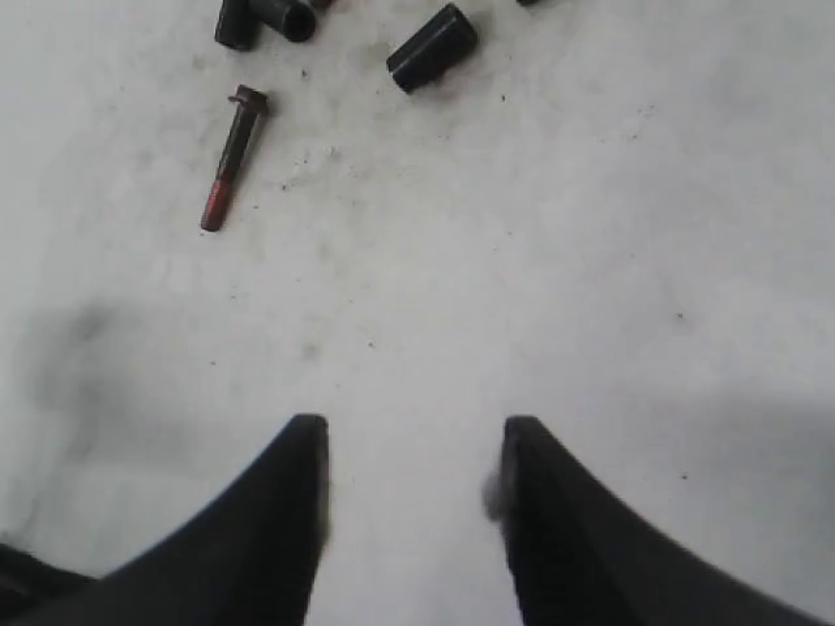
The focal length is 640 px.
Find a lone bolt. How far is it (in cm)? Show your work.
Location: (232, 157)
Edges: (220, 228), (253, 89)
Apparent size = √((253 − 220)² + (228 − 89)²) = 143 px
True size ≈ 7.0 cm
Distance = focal length × true size / apparent size = 640 × 7.0 / 143 = 31.3 cm
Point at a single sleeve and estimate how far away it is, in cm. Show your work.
Location: (431, 48)
Edges: (415, 33), (448, 70)
Apparent size = √((448 − 415)² + (70 − 33)²) = 50 px
True size ≈ 1.9 cm
Distance = focal length × true size / apparent size = 640 × 1.9 / 50 = 24.3 cm
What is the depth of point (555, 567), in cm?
8.6
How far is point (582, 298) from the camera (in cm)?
21.6
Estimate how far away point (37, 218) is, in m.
0.429
